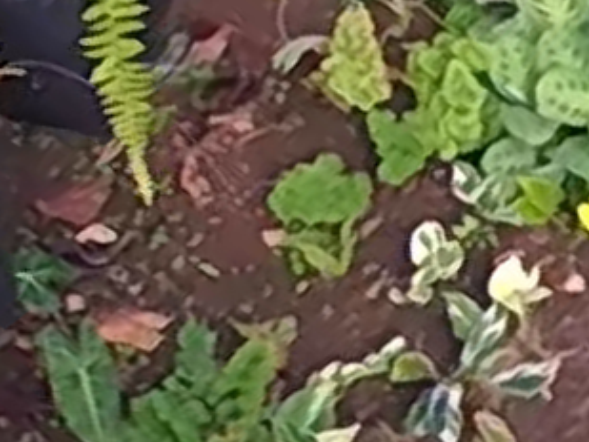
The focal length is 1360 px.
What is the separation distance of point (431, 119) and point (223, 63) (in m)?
0.331

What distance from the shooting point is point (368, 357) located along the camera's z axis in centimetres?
151.0

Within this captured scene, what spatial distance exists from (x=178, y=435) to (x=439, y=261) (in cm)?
38.4

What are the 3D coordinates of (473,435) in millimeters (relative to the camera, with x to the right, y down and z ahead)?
(198, 237, 1494)

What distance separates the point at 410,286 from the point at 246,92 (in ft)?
1.234

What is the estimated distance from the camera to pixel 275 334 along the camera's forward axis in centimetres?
158.9

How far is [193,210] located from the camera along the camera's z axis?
1.711 m

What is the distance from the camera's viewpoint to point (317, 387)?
4.881ft

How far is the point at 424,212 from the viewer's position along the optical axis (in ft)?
5.516

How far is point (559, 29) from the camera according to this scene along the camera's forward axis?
5.625 ft

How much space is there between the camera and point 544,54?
1.689 metres

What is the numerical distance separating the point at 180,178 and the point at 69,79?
35.21 inches

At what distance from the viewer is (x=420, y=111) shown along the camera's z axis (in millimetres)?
1644

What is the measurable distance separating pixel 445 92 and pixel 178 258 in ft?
1.256

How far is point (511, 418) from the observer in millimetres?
1558

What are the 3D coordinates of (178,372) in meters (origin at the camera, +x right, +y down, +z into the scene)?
(-0.122, 0.159, 1.424)

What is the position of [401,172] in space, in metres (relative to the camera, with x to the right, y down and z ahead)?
(0.129, -0.058, 1.647)
